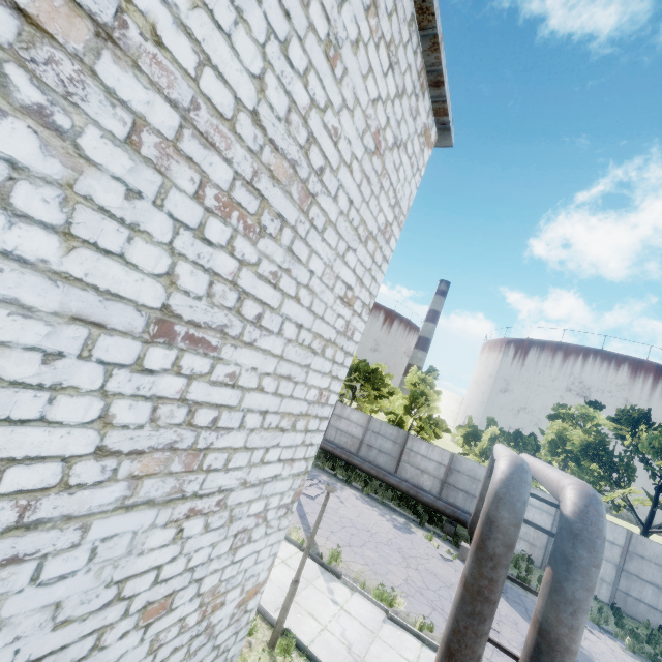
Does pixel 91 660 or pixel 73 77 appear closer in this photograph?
pixel 73 77

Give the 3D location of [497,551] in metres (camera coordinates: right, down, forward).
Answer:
(2.56, 3.40, 5.10)

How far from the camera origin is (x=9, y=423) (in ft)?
7.16

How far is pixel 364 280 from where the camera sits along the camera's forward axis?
19.7 ft

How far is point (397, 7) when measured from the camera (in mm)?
4582

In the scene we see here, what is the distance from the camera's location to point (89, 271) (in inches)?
91.7

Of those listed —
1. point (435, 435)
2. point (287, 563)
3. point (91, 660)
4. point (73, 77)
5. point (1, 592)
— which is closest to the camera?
point (73, 77)

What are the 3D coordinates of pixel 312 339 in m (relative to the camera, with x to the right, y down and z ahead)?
(-0.28, 0.13, 5.05)

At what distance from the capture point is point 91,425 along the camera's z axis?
2627 mm

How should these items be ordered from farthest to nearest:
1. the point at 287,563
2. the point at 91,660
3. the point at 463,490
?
the point at 463,490
the point at 287,563
the point at 91,660

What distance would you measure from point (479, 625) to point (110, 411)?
5951mm

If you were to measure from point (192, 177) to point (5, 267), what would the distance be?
1.44 m

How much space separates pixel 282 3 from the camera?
3.05 m

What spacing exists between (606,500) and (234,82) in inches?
982

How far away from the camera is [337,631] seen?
7.75 m

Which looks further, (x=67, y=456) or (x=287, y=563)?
(x=287, y=563)

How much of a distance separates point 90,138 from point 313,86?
2.51 meters

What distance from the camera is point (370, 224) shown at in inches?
221

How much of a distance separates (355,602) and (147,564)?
777 cm

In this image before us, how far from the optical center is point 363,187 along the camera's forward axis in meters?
5.10

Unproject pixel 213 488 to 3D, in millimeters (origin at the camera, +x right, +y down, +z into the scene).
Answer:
(-1440, 1934, 4059)

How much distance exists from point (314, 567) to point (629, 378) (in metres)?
82.2

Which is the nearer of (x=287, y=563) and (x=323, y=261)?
(x=323, y=261)
